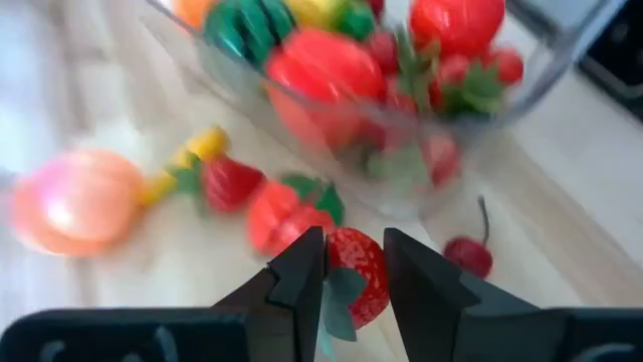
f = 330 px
The spot at [170, 25] and the small red strawberry at [357, 287]: which is further from the camera? the spot at [170, 25]
How far does the camera sit from the spot at [105, 68] in m? 0.257 m
Between the spot at [469, 14] and the small red strawberry at [357, 287], how far is it in m? 0.164 m
dist the spot at [549, 245] to the spot at [105, 68] in m? 0.326 m
Need depth of the spot at [153, 15] from the camera. (in m) 0.280 m
Between the spot at [117, 236] and the spot at [170, 25], what's the distance in m? 0.182 m
